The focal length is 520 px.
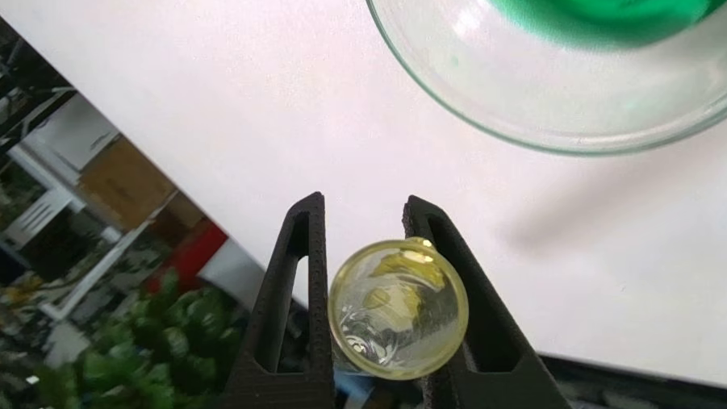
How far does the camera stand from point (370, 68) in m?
0.22

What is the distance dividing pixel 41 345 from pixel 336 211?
8.961 feet

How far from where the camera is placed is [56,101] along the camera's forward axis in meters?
2.32

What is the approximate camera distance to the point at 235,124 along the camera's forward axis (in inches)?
12.66

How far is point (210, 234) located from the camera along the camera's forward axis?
9.306 ft

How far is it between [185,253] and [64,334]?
82.6cm

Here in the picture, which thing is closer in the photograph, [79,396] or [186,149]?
[186,149]

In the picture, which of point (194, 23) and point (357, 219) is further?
point (357, 219)

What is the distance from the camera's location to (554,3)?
0.488 ft

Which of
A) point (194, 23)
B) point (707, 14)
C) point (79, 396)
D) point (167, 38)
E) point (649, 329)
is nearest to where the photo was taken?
point (707, 14)

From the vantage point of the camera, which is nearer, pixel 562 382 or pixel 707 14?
pixel 707 14

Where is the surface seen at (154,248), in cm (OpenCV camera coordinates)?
(-167.8, 35.0, 404.0)

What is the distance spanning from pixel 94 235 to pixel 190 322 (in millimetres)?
1090

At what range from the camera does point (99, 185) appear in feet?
7.56

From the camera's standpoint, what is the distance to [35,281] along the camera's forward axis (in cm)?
251.2

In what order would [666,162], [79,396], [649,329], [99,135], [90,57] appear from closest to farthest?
[666,162]
[649,329]
[90,57]
[79,396]
[99,135]

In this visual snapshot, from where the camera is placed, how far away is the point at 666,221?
0.19m

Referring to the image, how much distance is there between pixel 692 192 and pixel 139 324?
2.36 meters

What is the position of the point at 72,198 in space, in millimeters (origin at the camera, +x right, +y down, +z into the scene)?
(-1514, -34, 2589)

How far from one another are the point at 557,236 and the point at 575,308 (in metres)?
0.05

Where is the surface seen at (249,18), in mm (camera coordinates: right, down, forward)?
(-52, -84, 237)

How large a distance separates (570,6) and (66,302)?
2889 millimetres

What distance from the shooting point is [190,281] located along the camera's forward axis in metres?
2.50
